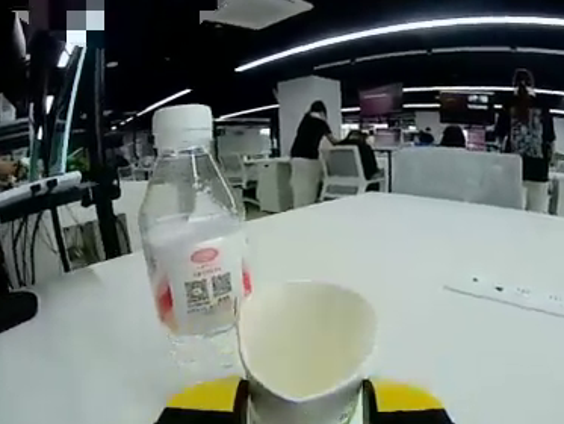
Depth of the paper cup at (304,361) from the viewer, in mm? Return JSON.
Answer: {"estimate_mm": 98}
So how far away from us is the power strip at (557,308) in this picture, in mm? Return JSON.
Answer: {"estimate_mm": 227}
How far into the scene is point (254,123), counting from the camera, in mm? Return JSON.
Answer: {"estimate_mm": 5287}
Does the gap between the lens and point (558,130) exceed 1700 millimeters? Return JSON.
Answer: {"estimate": true}
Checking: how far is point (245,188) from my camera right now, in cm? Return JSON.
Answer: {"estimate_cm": 447.7}
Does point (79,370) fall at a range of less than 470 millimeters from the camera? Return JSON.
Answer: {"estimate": true}
